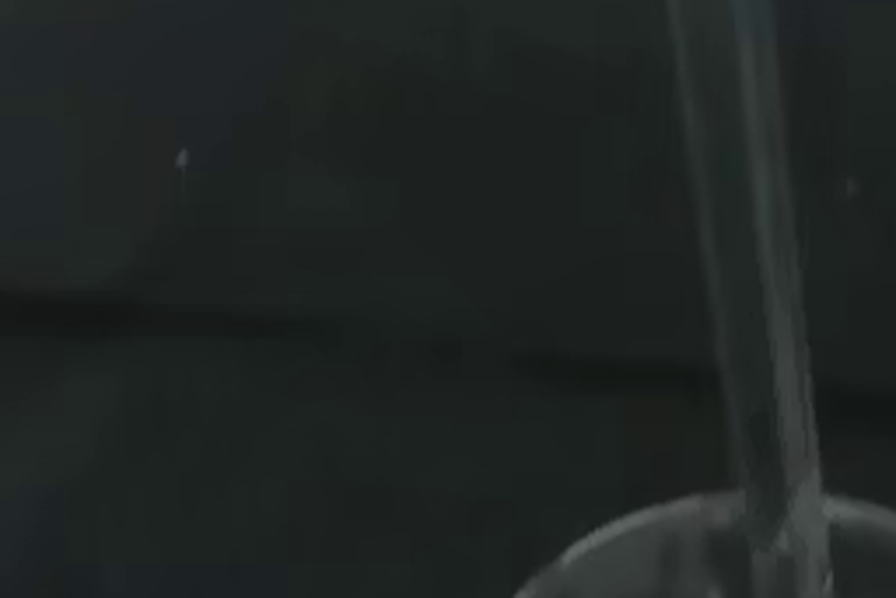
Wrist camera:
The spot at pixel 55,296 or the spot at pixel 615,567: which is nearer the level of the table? spot at pixel 55,296
